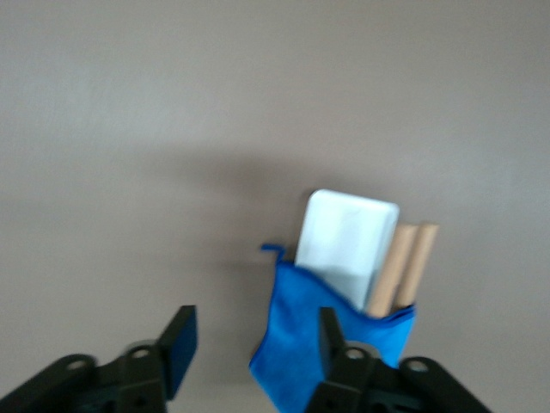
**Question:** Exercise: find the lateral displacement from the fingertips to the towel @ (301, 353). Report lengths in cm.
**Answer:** Around 3.4cm to the right.

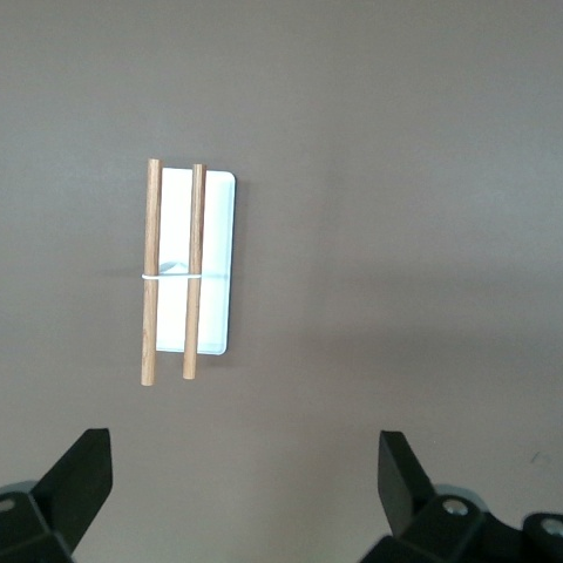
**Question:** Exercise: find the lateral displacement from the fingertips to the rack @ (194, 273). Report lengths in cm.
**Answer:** Around 7.9cm to the left.

